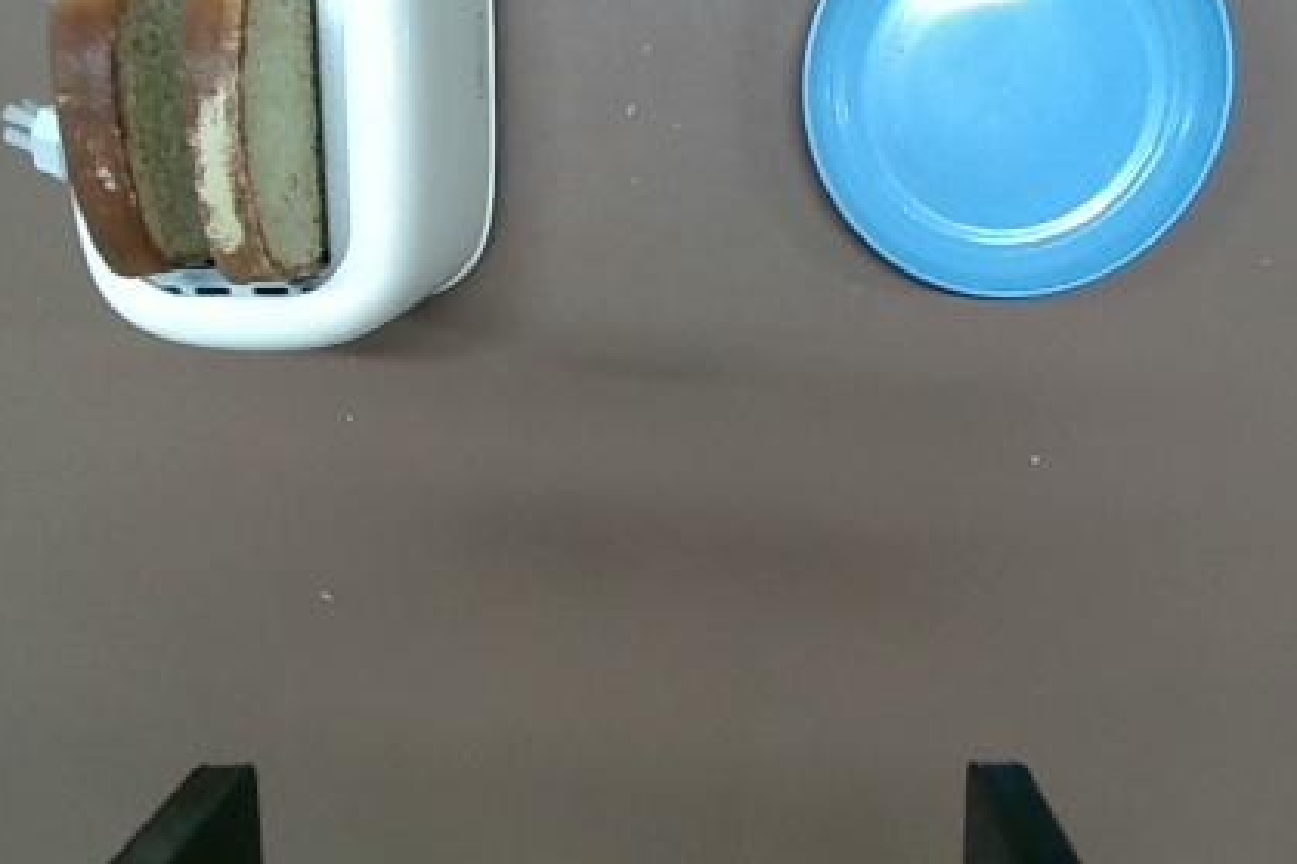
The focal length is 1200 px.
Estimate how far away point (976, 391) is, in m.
0.61
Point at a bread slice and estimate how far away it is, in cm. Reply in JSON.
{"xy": [112, 26], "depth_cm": 36.2}
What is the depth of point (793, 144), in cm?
58.4
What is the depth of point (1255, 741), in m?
0.64
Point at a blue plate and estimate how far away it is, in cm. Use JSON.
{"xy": [1023, 35], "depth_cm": 56.3}
